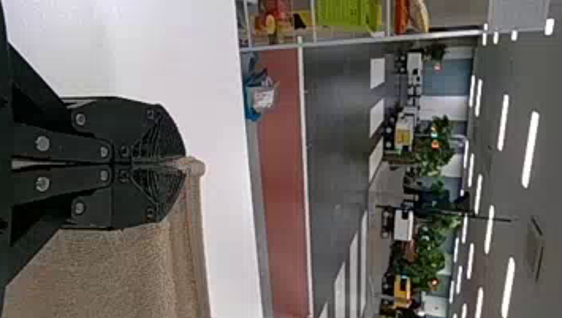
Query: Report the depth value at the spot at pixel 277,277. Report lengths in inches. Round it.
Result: That's 117 in.
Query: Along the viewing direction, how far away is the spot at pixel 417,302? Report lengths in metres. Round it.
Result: Depth: 9.38 m.
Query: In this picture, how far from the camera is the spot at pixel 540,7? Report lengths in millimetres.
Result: 1190 mm or so.
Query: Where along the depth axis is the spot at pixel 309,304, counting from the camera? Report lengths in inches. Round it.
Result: Its depth is about 146 in.
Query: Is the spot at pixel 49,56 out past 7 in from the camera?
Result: yes
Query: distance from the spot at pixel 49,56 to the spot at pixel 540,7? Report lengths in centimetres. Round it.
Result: About 152 cm apart.
